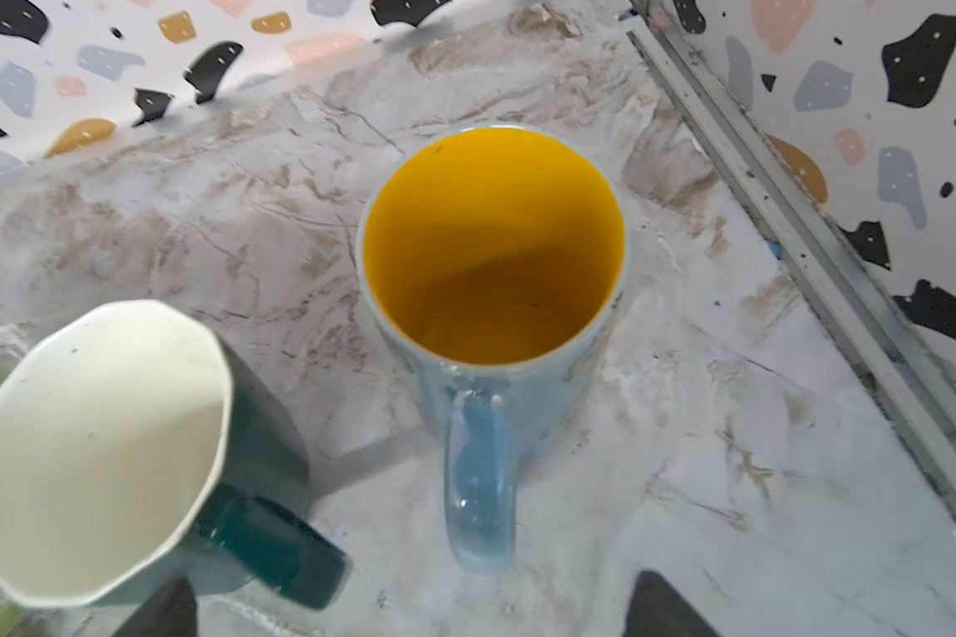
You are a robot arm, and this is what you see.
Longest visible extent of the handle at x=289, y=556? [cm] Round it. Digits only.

4

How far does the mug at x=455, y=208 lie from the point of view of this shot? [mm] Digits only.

219

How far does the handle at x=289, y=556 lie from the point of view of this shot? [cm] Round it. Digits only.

15

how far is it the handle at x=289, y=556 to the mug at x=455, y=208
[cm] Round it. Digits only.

13

